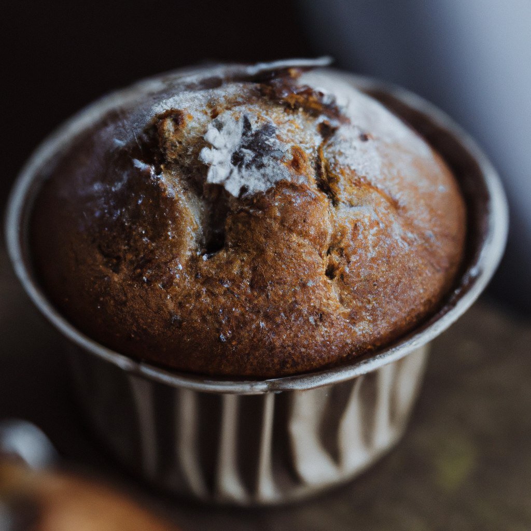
Query: Work out how far point [283, 423] is from the camera's viewpoint.
A. 9 centimeters
B. 15 centimeters
Result: B. 15 centimeters
Query: What's the distance to the metal baking cup @ [285, 408] from the camera position?
A. 2 centimeters
B. 7 centimeters
C. 15 centimeters
D. 3 centimeters
Result: C. 15 centimeters
Query: How much further from the lens than point [193, 313] is point [465, 434]?
Result: 4 centimeters
Query: Point [191, 368] is how far from the camera?
A. 25 centimeters
B. 14 centimeters
C. 43 centimeters
Result: B. 14 centimeters
Query: In the actual world, the metal baking cup @ [285, 408] is how far from point [193, 313]?
A. 2 centimeters
B. 1 centimeter
Result: A. 2 centimeters
